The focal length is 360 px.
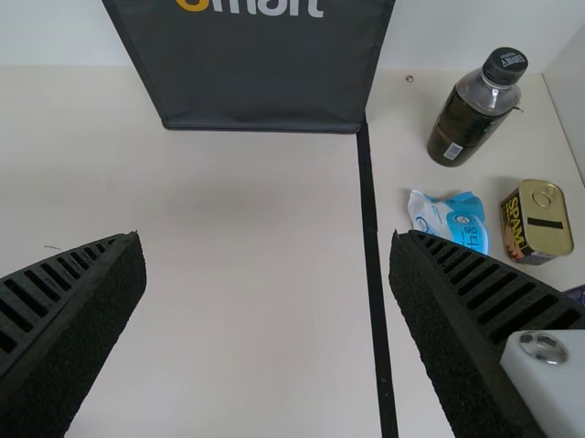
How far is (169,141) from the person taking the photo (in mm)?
534

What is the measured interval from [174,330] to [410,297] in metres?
0.380

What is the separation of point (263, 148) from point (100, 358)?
469 mm

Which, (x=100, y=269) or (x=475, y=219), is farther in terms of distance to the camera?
(x=475, y=219)

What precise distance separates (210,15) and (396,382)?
44.6 centimetres

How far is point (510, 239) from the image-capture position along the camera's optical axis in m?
0.465

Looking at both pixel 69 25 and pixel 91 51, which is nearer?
pixel 69 25

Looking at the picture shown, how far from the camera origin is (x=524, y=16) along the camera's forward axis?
0.536 meters

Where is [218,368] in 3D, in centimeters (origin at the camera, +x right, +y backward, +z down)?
(-8.4, -40.2, 16.9)

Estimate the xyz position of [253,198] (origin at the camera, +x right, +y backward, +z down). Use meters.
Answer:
(-0.055, -0.496, -0.028)

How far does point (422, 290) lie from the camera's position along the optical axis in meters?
0.089

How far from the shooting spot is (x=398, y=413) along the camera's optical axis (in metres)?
0.387

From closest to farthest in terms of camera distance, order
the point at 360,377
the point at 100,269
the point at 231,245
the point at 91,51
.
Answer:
the point at 100,269, the point at 360,377, the point at 231,245, the point at 91,51

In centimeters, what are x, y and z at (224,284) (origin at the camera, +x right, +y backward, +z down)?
(-8.5, -44.4, 8.1)

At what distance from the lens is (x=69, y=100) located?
22.26 inches

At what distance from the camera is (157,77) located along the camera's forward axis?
450 mm

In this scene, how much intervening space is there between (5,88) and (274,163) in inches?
18.14

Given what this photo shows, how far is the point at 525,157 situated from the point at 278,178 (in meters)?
0.378

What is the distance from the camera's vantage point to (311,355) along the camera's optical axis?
41.1cm

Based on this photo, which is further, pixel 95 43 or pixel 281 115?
pixel 95 43

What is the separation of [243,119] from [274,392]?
37.0 cm

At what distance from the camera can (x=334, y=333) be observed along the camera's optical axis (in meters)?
0.422

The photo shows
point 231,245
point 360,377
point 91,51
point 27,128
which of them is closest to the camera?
point 360,377
